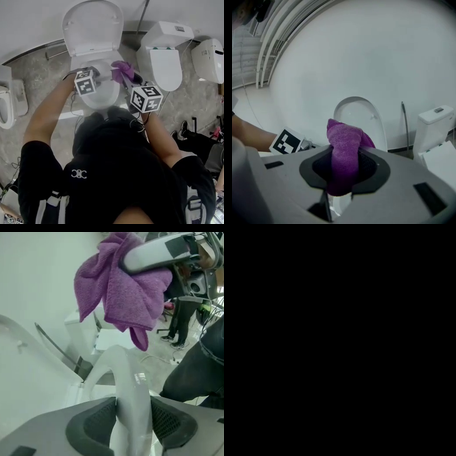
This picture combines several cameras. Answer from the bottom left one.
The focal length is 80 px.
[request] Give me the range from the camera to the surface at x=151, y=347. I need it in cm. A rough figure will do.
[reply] 133 centimeters
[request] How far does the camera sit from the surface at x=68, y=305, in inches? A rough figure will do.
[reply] 39 inches
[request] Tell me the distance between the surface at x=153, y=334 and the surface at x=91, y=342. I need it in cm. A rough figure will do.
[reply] 132 centimeters
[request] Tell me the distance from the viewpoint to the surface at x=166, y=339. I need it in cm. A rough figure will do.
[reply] 147 centimeters
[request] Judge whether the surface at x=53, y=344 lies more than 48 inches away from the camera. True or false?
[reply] false
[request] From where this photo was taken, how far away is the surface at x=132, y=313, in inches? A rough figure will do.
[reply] 3 inches
